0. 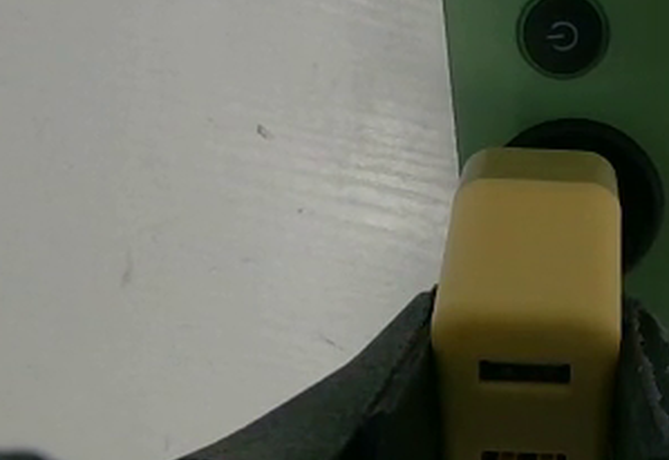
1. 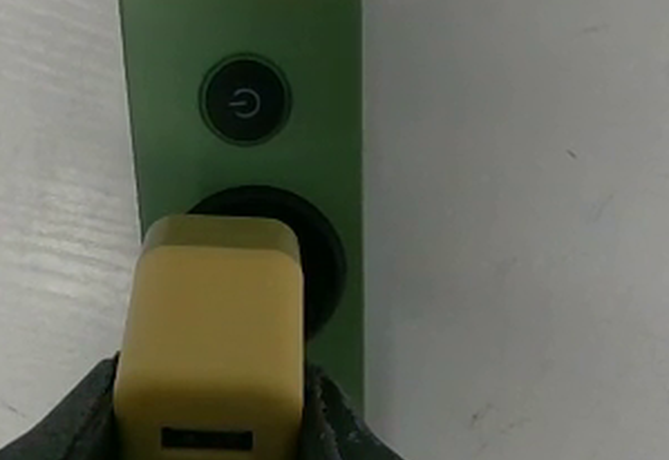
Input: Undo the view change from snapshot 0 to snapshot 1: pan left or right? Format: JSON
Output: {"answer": "left"}
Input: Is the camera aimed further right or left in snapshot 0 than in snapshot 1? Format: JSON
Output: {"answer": "left"}
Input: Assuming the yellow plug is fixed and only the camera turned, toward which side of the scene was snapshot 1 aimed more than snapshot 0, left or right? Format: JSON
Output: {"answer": "right"}
